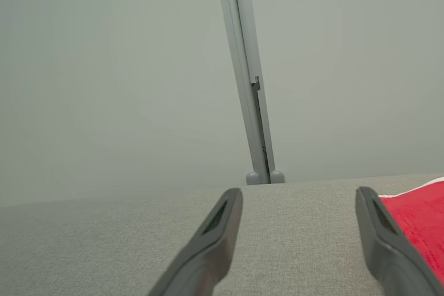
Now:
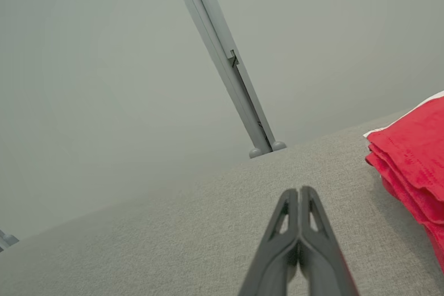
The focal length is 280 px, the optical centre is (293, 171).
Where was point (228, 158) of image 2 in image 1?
[224, 175]
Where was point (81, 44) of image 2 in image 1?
[113, 33]
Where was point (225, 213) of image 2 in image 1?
hidden
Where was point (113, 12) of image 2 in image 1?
[154, 12]
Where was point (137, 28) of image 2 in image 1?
[173, 33]
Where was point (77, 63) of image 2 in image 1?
[104, 49]
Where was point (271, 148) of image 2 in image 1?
[269, 175]
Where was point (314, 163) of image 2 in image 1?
[315, 208]
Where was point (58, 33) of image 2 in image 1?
[94, 17]
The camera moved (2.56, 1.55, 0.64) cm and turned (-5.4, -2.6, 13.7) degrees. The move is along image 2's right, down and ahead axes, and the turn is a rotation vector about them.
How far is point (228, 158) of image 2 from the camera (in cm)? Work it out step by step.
Match in image 1: (224, 175)
Lens distortion: small
Corrected for the turn = (224, 175) rotated by (5.4, 2.6, -13.7) degrees = (237, 164)
Disparity in x = 237 - 228 = 9 px, too small to triangulate
Estimated depth: about 83.4 cm
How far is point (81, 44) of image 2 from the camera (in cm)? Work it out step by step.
Match in image 1: (113, 33)
Lens distortion: too large to triangulate
Estimated depth: about 66.5 cm
